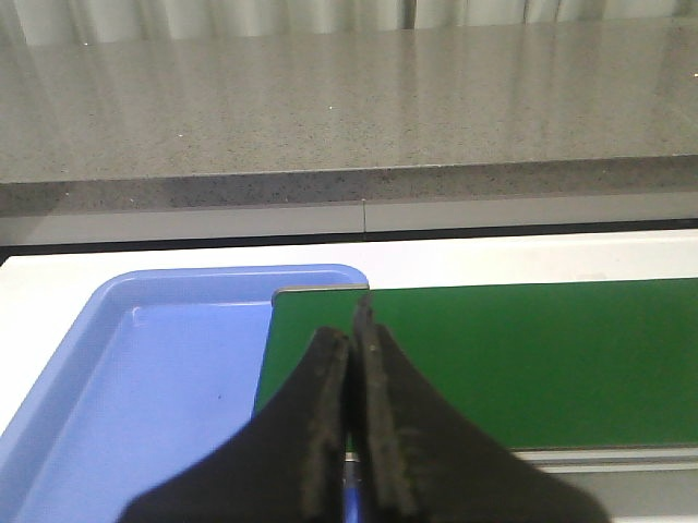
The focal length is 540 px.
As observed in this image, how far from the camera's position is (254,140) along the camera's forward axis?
62.9 centimetres

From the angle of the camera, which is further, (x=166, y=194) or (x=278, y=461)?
(x=166, y=194)

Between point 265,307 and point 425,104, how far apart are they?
36.0 centimetres

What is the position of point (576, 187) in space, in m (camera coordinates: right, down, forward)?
(0.241, -0.055, 0.576)

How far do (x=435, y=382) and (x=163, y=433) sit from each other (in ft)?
0.693

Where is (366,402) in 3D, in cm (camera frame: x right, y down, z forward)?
(0.3, 2.8, 9.2)

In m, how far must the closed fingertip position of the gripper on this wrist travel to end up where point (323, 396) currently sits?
0.036

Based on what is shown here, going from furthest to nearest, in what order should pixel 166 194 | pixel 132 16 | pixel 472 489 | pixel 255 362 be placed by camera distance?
pixel 132 16 → pixel 166 194 → pixel 255 362 → pixel 472 489

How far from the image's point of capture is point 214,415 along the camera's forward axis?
42.0 cm

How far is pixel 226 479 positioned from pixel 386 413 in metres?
0.027

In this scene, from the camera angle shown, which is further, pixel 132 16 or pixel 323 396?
pixel 132 16

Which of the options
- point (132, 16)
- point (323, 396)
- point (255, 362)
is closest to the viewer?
point (323, 396)

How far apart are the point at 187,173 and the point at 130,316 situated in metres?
0.155

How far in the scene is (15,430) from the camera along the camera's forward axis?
14.68 inches

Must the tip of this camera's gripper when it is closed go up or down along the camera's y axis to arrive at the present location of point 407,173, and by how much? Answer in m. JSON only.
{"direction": "up", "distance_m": 0.102}

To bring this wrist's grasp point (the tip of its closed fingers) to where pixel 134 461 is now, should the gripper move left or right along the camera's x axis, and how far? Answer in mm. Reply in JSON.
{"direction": "left", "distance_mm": 154}

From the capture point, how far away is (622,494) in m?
0.339

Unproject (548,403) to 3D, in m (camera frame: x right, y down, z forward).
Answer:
(0.123, 0.102, 0.335)

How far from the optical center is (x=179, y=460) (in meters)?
0.389

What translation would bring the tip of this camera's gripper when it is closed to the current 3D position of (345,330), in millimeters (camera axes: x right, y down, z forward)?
(-3, 34, 277)

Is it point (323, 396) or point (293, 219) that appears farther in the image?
point (293, 219)

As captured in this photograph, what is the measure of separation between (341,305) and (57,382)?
0.226 metres

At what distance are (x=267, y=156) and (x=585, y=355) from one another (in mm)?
376

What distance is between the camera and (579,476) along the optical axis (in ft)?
1.069

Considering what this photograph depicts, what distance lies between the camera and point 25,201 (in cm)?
57.2

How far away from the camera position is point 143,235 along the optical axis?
0.604 m

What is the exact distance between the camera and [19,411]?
38.6 cm
